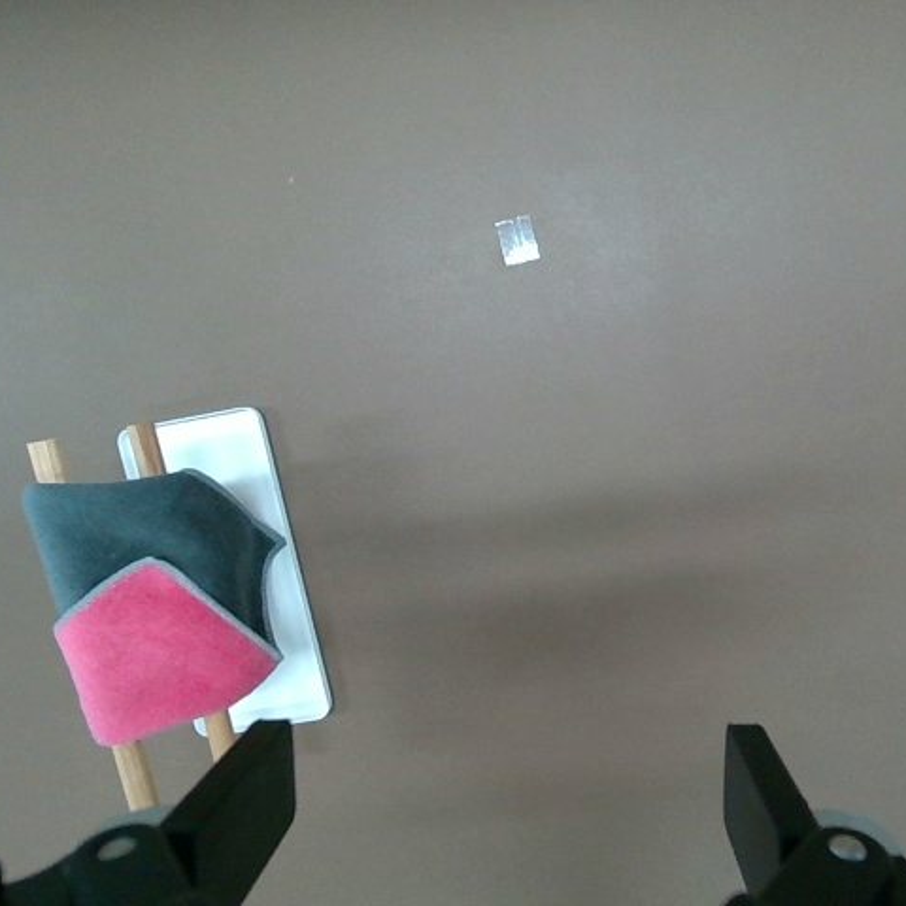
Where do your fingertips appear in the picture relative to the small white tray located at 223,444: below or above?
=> below
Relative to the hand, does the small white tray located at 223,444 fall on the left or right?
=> left
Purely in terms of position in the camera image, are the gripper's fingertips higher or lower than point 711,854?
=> higher
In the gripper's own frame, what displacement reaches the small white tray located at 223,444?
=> left 0.237 meters, up 0.042 meters and forward 0.376 meters
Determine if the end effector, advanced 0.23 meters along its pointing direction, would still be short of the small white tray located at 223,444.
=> yes
